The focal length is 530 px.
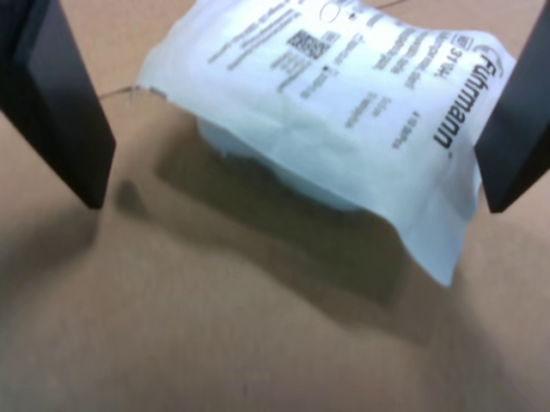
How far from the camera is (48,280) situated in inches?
4.37

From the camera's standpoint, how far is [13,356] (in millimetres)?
100

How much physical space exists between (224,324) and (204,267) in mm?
15

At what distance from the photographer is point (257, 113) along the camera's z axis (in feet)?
0.355

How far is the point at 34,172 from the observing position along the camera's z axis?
0.130 metres

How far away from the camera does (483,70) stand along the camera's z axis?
0.395 feet

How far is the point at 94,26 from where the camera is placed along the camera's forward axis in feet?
0.561

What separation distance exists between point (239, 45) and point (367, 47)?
2.9 centimetres

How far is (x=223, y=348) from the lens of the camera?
0.105 meters

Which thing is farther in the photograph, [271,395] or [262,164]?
[262,164]

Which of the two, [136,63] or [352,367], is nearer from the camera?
[352,367]

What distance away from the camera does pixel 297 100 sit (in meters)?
0.109

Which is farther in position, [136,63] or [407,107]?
[136,63]

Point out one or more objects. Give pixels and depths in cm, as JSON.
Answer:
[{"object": "white cotton packet", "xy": [344, 112], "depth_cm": 10.9}]

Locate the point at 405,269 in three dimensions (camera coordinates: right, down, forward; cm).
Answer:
(2.9, 1.5, 12.2)

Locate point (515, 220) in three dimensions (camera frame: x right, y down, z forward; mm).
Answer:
(60, 4, 134)

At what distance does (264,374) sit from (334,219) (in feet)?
0.141

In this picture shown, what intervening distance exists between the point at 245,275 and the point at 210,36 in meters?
0.054
